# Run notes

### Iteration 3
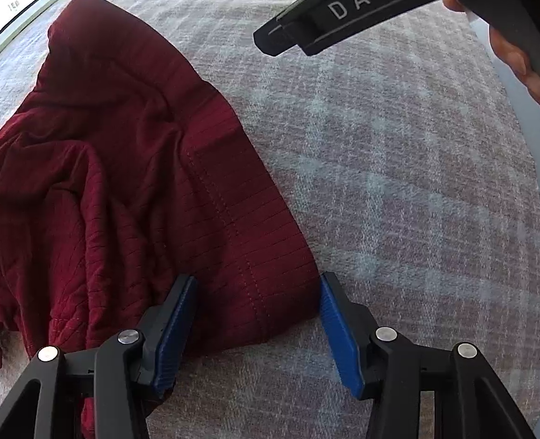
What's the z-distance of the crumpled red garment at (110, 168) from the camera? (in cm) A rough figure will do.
Around 13 centimeters.

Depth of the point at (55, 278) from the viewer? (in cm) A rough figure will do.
Around 11 centimeters.


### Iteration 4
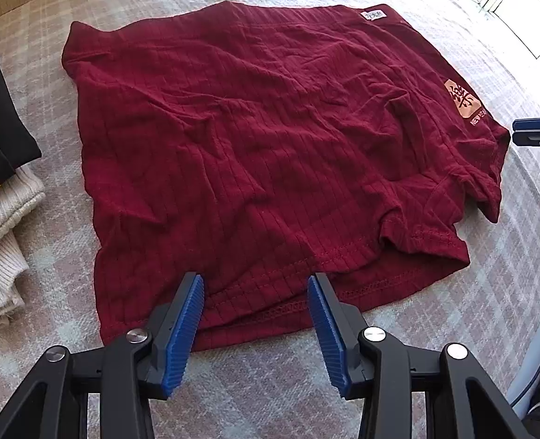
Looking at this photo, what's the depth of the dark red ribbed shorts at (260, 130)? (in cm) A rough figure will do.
Around 15 centimeters.

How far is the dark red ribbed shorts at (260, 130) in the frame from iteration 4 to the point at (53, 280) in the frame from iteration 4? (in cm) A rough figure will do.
Around 13 centimeters.

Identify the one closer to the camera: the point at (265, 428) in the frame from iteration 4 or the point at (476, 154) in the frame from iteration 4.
The point at (265, 428) in the frame from iteration 4.

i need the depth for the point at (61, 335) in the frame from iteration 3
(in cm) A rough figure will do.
Around 9 centimeters.

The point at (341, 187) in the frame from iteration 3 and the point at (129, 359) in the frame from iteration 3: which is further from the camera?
The point at (341, 187) in the frame from iteration 3.

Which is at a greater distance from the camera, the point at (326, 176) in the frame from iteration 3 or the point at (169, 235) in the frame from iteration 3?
The point at (326, 176) in the frame from iteration 3.

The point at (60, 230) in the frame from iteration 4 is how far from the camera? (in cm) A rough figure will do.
Around 11 centimeters.

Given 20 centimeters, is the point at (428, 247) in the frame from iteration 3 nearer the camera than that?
Yes.

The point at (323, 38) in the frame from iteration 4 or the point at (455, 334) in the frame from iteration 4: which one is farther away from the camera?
The point at (323, 38) in the frame from iteration 4.

